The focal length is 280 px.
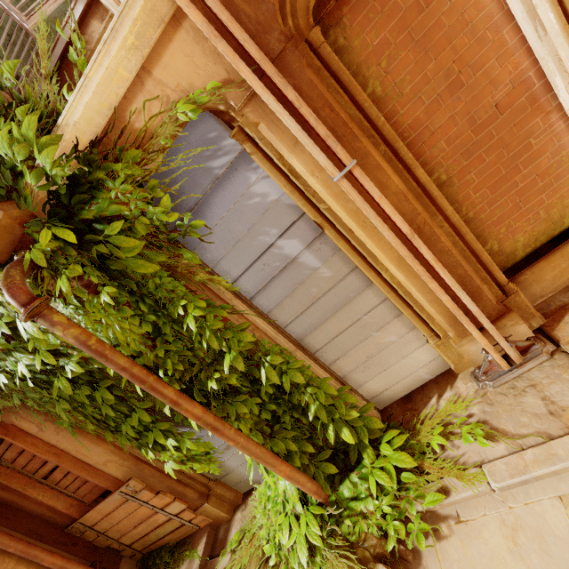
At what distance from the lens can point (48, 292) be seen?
9.21ft

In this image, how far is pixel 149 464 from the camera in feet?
14.6

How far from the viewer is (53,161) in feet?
7.81

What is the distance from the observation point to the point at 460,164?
2.83 m

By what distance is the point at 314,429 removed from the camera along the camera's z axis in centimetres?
350

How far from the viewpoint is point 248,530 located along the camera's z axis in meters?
4.19

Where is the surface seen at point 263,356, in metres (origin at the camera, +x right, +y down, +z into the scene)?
(-0.24, 0.81, 3.20)

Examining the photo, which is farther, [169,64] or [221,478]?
[221,478]

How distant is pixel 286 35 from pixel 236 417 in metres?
3.60

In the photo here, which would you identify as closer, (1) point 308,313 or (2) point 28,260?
(2) point 28,260

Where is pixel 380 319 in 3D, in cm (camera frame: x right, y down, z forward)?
(114, 42, 339)

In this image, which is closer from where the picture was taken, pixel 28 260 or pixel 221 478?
pixel 28 260

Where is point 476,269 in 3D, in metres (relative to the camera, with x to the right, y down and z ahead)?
(1.97, -0.15, 2.92)

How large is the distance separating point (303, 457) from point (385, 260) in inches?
97.8

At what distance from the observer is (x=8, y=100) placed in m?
2.57

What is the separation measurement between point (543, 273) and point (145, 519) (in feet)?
22.6

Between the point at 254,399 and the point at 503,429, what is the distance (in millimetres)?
2534

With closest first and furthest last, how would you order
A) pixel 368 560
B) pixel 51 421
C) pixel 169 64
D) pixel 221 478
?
pixel 169 64 < pixel 368 560 < pixel 51 421 < pixel 221 478

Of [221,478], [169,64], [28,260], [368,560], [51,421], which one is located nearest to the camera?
[169,64]

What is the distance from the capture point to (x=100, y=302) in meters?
2.82

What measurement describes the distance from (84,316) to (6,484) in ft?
14.2

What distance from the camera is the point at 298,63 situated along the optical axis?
216 cm

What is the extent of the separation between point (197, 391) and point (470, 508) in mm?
2845
